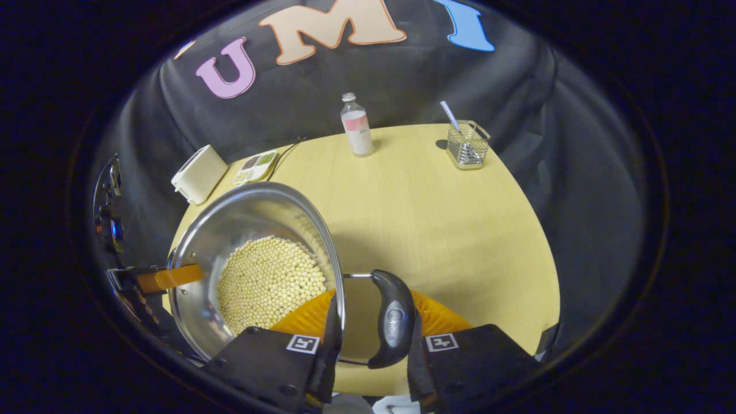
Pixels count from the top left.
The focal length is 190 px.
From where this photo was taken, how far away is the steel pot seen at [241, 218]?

Roughly 0.203 metres.

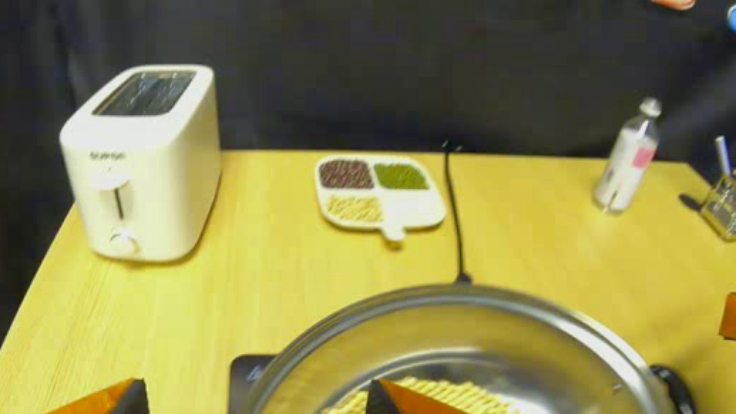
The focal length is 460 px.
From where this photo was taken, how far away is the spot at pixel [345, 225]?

Roughly 0.514 metres.

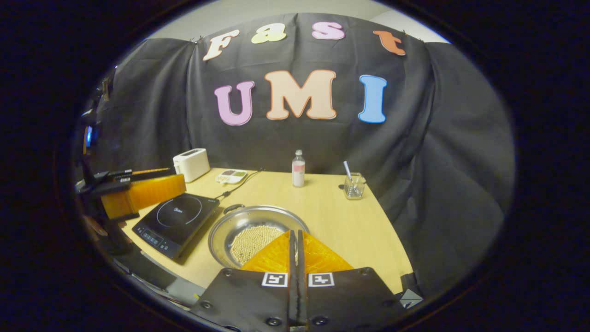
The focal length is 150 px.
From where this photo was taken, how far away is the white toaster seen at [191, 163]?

Roughly 0.652 metres.

